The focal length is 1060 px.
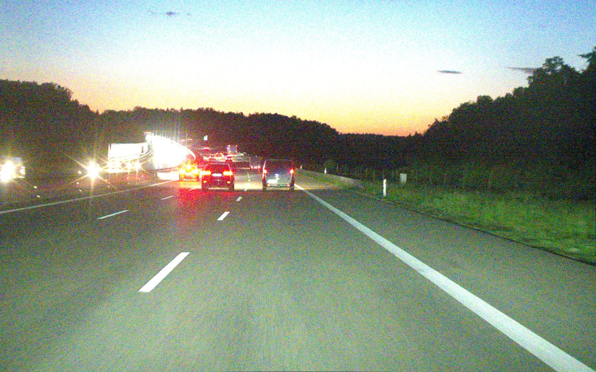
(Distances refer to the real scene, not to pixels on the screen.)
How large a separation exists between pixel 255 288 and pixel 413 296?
81.4 inches

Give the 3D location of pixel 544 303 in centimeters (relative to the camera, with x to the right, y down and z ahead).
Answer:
(296, 144, 1266)

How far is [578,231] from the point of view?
26261 mm

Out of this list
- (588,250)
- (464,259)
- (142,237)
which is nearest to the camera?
(464,259)

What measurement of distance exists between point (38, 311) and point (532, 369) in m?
5.47

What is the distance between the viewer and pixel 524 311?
1190 centimetres

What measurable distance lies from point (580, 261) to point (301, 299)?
814 centimetres

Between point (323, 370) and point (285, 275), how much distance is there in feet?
24.0

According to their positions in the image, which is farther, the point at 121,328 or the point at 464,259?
the point at 464,259

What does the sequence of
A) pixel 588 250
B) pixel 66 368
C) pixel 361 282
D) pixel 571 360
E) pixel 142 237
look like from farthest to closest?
pixel 142 237, pixel 588 250, pixel 361 282, pixel 571 360, pixel 66 368

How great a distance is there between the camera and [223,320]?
10.8 meters

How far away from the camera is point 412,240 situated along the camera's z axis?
23.5m

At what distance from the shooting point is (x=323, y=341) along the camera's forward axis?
9.56m

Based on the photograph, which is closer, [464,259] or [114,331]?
[114,331]

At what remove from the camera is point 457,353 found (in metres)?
9.03

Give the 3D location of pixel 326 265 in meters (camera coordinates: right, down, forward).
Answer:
(0.49, 1.34, 17.16)

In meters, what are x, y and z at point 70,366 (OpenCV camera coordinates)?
(-1.74, 1.42, 8.24)

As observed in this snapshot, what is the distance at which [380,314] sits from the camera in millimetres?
11349

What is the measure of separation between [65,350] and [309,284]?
19.2ft

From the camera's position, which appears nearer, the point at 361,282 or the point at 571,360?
the point at 571,360

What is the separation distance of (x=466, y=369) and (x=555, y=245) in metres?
14.9

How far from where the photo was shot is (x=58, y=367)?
824cm

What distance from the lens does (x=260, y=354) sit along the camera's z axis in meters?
8.87
